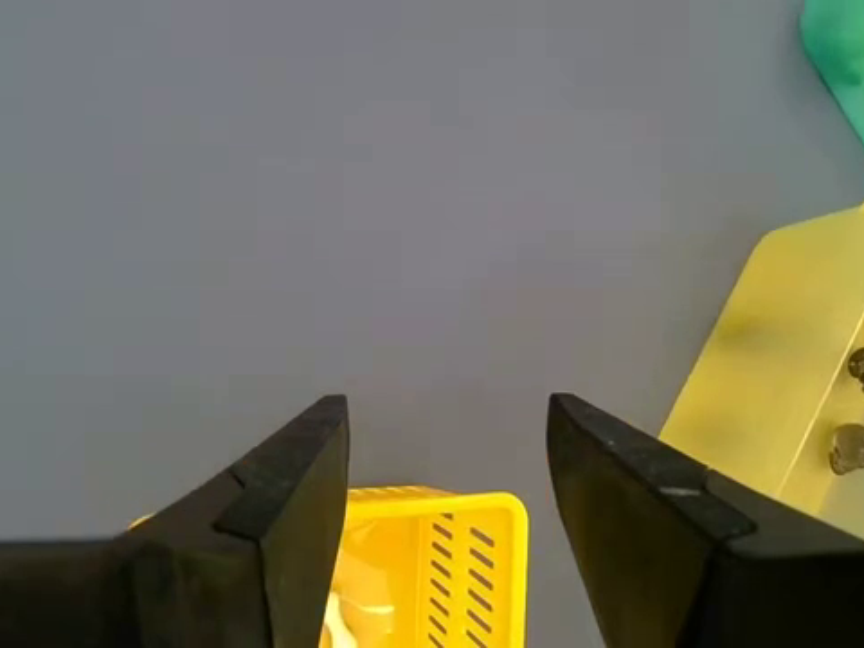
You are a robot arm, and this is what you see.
According to the wrist camera, the yellow basket near x=434, y=542 sits relative to the claw's center line at 9.7 cm down.
The camera's distance to the yellow basket near x=434, y=542 comes out to 21.7 cm.
